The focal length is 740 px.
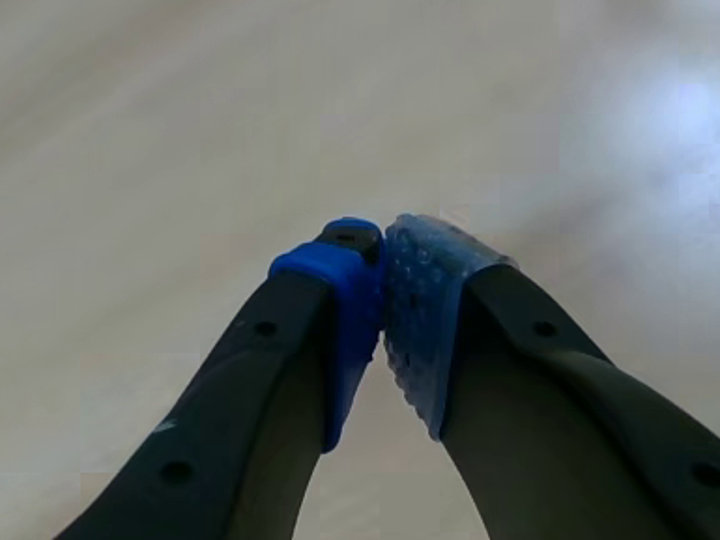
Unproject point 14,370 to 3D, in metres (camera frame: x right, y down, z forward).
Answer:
(-0.131, 0.038, 0.274)

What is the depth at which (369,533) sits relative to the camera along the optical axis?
0.207m

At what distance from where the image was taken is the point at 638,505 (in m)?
0.071

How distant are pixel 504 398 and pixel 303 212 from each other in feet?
0.556

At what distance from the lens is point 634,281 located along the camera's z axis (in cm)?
20.8

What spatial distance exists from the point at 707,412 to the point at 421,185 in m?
0.107

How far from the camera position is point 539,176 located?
0.754ft

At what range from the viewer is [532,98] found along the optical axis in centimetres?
24.2

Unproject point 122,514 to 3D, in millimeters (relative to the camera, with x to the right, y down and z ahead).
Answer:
(-21, 22, 66)

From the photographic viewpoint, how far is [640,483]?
2.80 inches

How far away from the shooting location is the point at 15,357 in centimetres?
27.6

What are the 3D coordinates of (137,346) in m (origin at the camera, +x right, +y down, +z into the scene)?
(-0.079, 0.027, 0.258)

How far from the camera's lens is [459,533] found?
199 millimetres

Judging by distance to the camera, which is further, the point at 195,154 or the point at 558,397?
the point at 195,154

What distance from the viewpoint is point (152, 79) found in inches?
12.29

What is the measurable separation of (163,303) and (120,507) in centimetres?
20.2

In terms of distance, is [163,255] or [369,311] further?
[163,255]

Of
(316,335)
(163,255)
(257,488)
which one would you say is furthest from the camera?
(163,255)

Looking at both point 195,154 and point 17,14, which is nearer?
point 195,154

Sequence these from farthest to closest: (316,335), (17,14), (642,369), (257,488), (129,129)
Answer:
(17,14)
(129,129)
(642,369)
(316,335)
(257,488)

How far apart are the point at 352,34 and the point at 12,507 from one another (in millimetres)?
210

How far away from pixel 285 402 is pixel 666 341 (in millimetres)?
143
